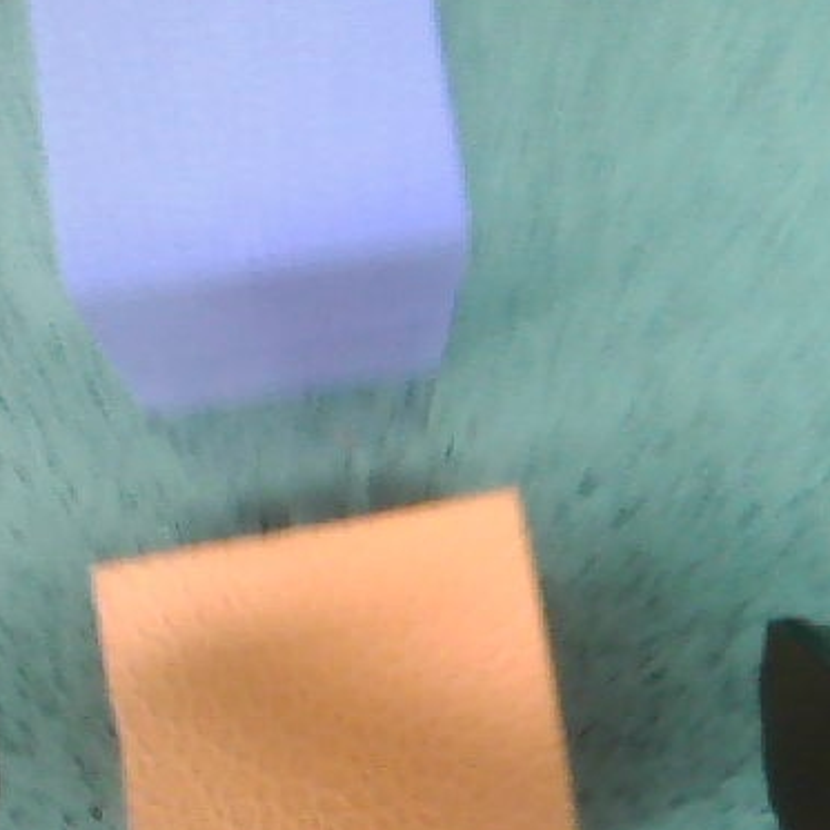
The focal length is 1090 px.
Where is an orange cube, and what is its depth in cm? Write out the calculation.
Location: (352, 808)
Endpoints: (126, 795), (560, 718)
Span in the image = sqrt((560 - 126)^2 + (795 - 718)^2) = 441 px
Physical span: about 5.8 cm
Depth = focal length * physical span / span in the image = 1090 * 5.8 / 441 = 14.3 cm
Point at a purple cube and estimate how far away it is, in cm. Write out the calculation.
Location: (259, 196)
Endpoints: (49, 195), (456, 153)
Span in the image = sqrt((456 - 49)^2 + (195 - 153)^2) = 409 px
Physical span: about 6.1 cm
Depth = focal length * physical span / span in the image = 1090 * 6.1 / 409 = 16.3 cm
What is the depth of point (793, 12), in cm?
23.8
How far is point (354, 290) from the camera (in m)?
0.17
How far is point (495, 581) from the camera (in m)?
0.15
